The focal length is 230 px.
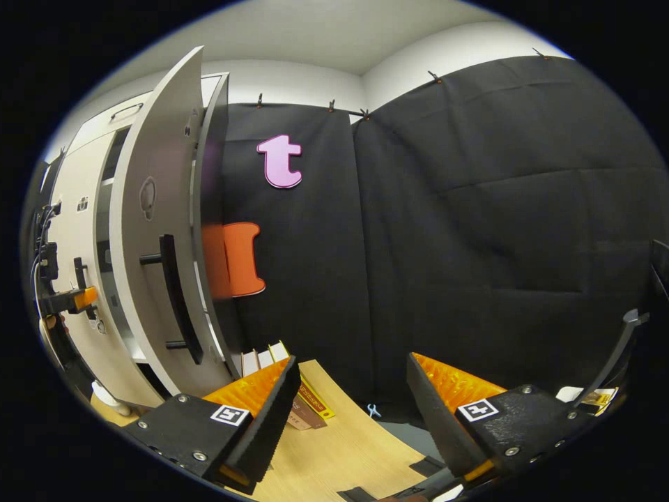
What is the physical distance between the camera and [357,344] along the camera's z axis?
111.4 cm

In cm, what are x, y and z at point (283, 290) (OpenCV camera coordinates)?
(-23.1, 19.9, 96.7)

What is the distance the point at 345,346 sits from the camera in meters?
1.083

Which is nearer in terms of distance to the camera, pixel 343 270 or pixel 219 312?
pixel 219 312

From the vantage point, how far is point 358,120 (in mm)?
1188

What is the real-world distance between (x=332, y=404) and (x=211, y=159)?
89.3cm

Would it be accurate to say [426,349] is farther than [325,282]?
No

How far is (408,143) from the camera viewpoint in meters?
0.867

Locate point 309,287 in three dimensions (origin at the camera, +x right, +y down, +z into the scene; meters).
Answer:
(-0.119, 0.192, 1.019)

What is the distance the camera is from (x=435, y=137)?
2.386 ft

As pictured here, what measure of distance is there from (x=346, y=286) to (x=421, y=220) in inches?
20.15

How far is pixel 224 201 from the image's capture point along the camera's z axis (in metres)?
0.856

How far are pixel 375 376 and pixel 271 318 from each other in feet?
2.580

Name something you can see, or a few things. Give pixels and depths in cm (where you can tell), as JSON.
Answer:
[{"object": "black cloth wall", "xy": [494, 230], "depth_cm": 57.0}, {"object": "wooden floor", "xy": [348, 446]}, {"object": "blue clip", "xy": [373, 410], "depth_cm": 117.3}]

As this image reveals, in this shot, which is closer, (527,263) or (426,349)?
(527,263)

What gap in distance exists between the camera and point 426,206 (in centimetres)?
82.8

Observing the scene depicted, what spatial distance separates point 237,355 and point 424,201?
2.932ft

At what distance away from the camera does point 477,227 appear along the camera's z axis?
63.0cm
